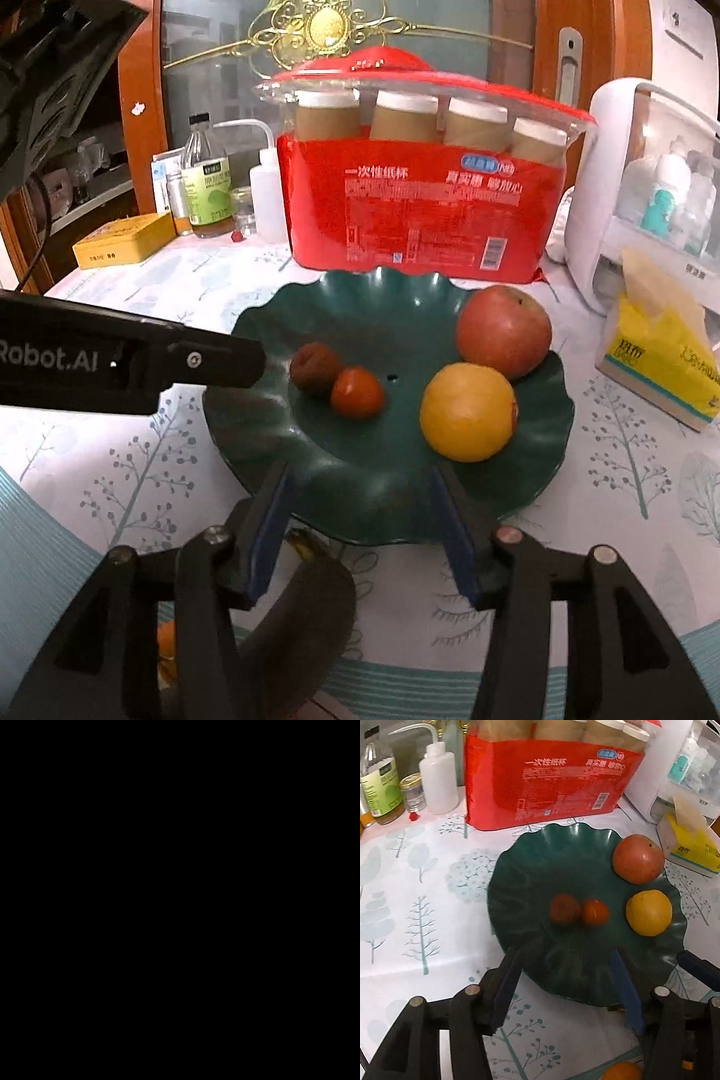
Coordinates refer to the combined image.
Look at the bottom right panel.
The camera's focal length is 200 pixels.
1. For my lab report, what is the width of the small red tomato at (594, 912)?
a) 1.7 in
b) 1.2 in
b)
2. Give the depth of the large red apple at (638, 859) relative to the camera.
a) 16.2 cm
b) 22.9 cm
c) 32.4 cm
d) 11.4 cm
b)
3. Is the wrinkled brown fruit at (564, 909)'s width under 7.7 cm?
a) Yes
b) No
a)
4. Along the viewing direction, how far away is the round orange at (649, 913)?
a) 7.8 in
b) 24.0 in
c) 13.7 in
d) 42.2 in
a)
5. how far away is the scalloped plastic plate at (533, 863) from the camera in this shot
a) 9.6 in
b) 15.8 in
a)
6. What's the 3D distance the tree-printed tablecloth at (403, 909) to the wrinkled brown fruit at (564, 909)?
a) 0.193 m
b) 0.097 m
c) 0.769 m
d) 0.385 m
a)
